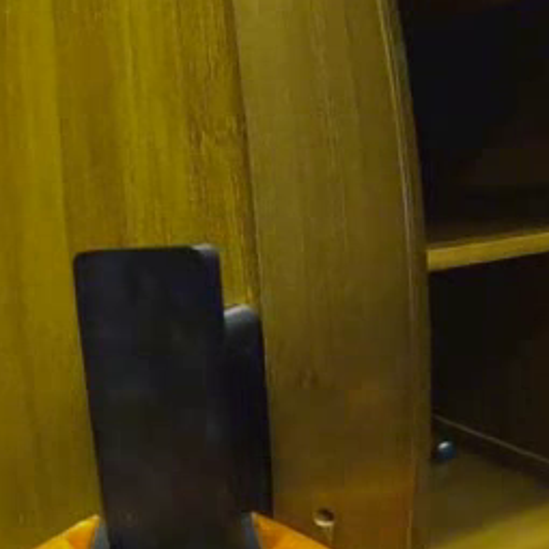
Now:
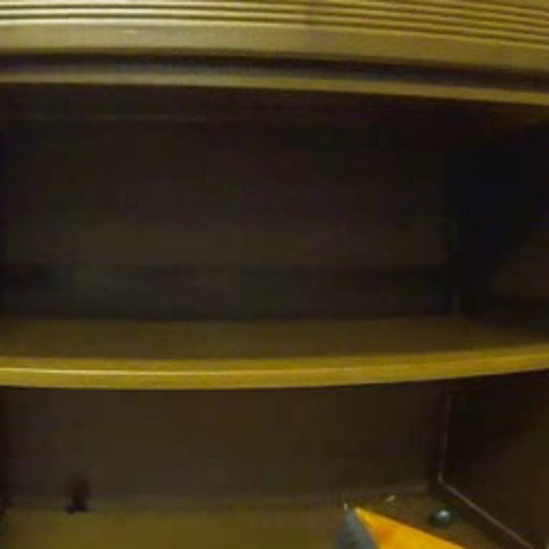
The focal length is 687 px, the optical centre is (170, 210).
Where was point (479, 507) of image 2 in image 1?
[485, 433]
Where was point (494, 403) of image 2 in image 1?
[483, 315]
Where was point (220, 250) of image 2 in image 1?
hidden
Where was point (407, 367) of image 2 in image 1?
[447, 252]
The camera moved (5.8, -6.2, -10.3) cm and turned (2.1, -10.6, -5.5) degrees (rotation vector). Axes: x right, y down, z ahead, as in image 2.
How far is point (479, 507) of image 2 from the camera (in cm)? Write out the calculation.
In image 1: (485, 433)
Lens distortion: too large to triangulate
Estimated depth: about 65.7 cm
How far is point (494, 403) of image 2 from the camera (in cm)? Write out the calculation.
In image 1: (483, 315)
Lens distortion: too large to triangulate
Estimated depth: about 65.5 cm
